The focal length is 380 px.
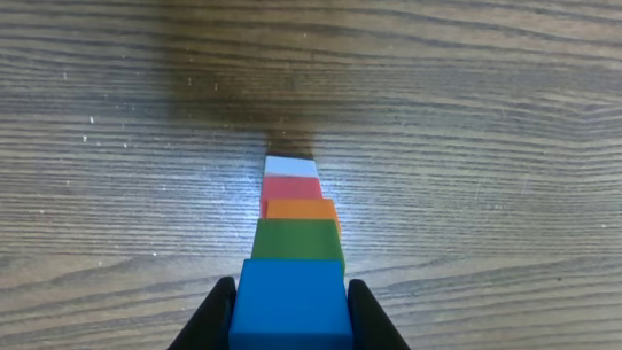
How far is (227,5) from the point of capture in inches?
6.81

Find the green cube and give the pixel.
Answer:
[296,241]

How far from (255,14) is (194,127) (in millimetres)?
62

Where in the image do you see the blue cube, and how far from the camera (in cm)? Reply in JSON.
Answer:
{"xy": [290, 320], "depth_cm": 7.8}

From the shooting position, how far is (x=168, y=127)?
188 millimetres

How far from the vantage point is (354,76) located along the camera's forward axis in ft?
0.616

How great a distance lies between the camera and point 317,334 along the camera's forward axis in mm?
76

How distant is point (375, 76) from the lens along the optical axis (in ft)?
0.619

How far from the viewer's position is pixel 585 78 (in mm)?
198

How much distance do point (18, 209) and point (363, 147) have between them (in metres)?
0.190

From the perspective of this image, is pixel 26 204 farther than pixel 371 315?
Yes

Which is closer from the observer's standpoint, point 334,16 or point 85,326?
point 334,16

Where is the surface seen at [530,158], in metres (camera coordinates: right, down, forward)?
(0.118, -0.009, 0.210)

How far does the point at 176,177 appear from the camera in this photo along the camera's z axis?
0.644 feet

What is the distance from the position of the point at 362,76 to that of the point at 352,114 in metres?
0.019

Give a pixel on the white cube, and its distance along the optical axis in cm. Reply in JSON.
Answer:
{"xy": [288, 165], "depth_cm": 18.7}

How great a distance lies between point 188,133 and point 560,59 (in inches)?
7.45

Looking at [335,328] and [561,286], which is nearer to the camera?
[335,328]

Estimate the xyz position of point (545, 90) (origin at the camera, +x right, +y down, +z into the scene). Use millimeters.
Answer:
(119, -43, 198)

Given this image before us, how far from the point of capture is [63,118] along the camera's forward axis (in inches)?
7.15
